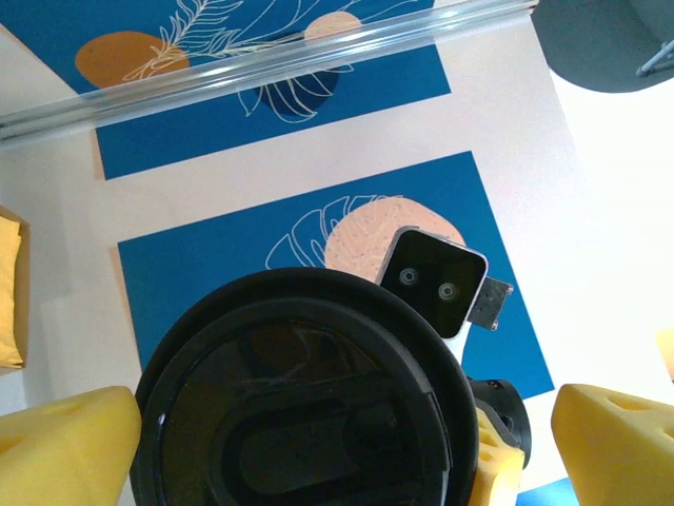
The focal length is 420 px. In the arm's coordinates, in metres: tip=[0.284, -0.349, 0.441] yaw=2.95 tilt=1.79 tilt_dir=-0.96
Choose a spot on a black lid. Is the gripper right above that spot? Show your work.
Black lid: pixel (300, 406)
Spot straight below the gripper: (344, 406)
Gap right in the image ≈ -0.003 m
Gap up in the image ≈ -0.010 m
Image right, in the arm's axes = (cos(yaw), sin(yaw)) = (cos(2.95), sin(2.95)) = (-0.982, 0.190)
Image up, in the arm's axes = (-sin(yaw), cos(yaw)) = (-0.190, -0.982)
Move = gap right · image right + gap up · image up = -0.003 · (-0.982, 0.190) + (-0.010) · (-0.190, -0.982) = (0.005, 0.009) m
Target = tip + move = (0.284, -0.349) + (0.005, 0.009) = (0.289, -0.340) m
Length of the move = √(0.005² + 0.009²) = 0.010 m
Lined up (within 0.02 m)? 0.010 < 0.02, so yes
